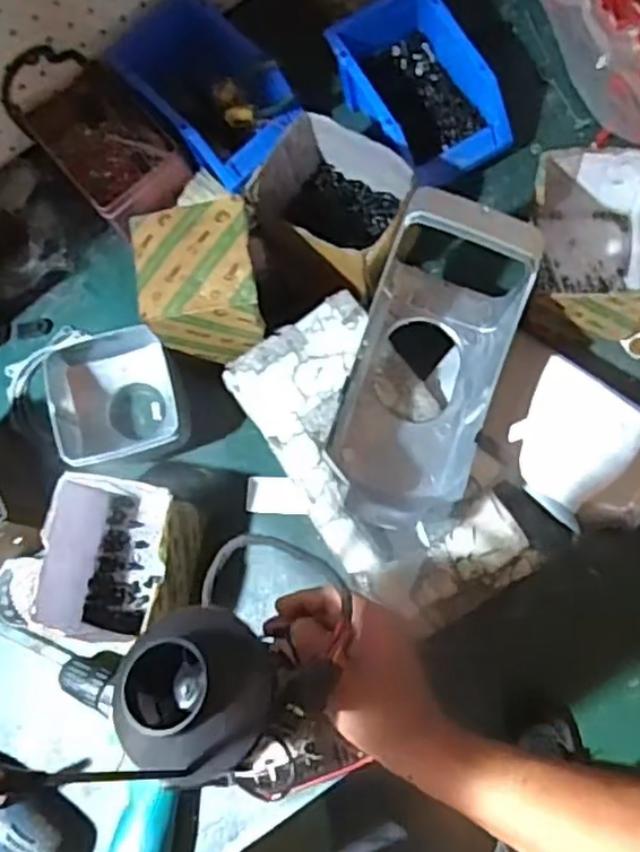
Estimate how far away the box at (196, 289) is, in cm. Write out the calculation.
Edges: (194, 204), (219, 363)
Actual span ≈ 14.7 cm
Apparent span = √((219 - 194)² + (363 - 204)²) = 161 px
Focal length ≈ 720 px
Depth = focal length × actual span / apparent span = 720 × 14.7 / 161 = 65.7 cm
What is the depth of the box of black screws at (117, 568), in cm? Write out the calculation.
Edges: (117, 478), (117, 643)
Actual span ≈ 15.4 cm
Apparent span = 643 - 478 = 165 px
Depth = focal length × actual span / apparent span = 720 × 15.4 / 165 = 67.2 cm
